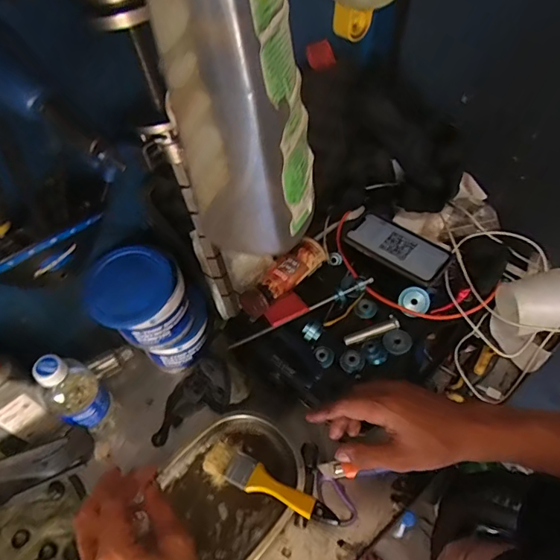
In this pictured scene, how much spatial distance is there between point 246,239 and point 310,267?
1.359ft

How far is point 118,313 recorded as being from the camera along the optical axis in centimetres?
51.5

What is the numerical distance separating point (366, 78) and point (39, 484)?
0.679 meters

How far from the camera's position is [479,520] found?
918mm

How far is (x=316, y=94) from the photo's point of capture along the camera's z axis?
598 mm

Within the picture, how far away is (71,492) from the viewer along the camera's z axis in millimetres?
561

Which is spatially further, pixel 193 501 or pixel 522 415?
pixel 193 501

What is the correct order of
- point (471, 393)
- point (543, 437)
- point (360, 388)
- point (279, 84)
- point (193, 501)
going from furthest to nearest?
1. point (471, 393)
2. point (193, 501)
3. point (360, 388)
4. point (543, 437)
5. point (279, 84)

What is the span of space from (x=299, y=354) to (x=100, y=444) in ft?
0.963

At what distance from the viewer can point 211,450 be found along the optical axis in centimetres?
56.8

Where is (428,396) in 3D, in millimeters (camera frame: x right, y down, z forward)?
(148, 116, 446)

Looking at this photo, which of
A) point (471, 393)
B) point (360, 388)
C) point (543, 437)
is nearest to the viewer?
point (543, 437)

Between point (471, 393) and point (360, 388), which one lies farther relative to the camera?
point (471, 393)

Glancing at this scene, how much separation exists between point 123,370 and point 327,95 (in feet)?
1.596

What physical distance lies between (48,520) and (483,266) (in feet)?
2.236

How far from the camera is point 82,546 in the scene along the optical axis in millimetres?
340

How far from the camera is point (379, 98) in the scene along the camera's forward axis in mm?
621

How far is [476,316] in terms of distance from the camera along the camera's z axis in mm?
627

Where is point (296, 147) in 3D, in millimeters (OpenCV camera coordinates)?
(7, -61, 205)

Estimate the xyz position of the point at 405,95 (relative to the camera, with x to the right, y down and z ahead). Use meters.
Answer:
(0.180, -0.264, 0.642)

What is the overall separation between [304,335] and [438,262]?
0.219 m

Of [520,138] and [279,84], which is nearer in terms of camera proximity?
[279,84]

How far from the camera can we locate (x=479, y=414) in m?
0.432
